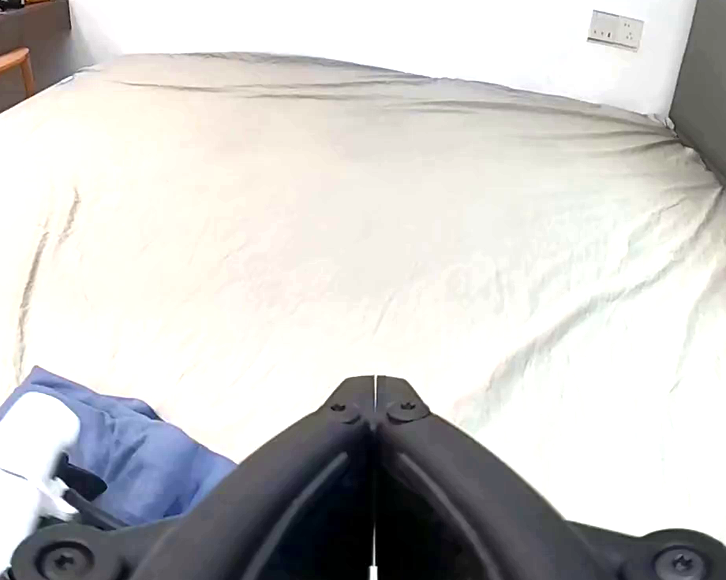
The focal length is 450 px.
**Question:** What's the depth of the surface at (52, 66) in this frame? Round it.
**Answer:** 148 centimetres

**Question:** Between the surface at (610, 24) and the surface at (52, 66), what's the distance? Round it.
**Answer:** 220 centimetres

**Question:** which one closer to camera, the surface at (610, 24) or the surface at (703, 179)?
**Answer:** the surface at (703, 179)

